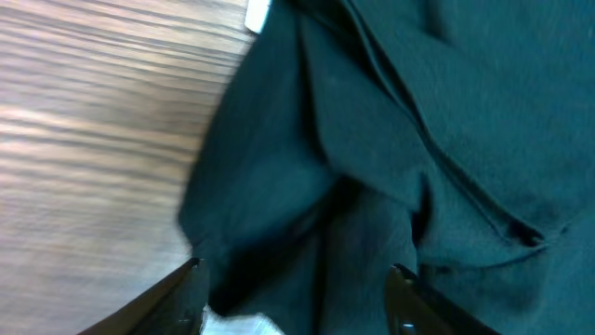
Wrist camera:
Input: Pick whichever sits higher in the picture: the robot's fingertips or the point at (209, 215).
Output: The point at (209, 215)
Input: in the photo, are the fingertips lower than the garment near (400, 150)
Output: Yes
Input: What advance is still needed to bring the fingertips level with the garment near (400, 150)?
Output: 5.9 centimeters
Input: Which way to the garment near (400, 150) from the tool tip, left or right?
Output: Right
